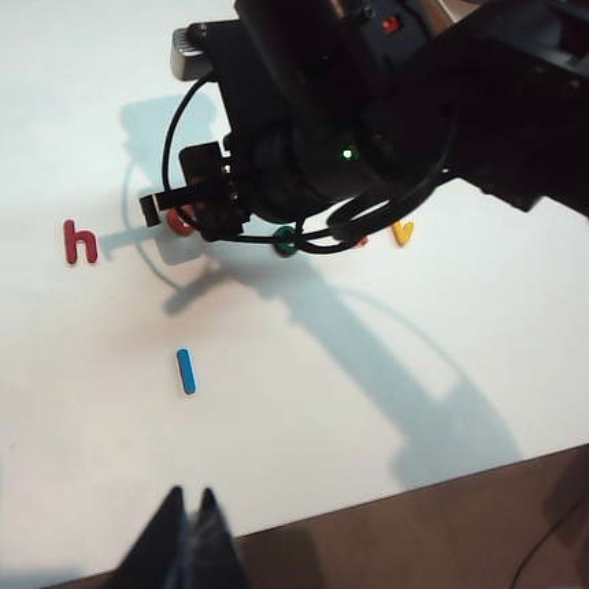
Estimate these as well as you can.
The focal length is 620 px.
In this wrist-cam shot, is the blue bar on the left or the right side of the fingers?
left
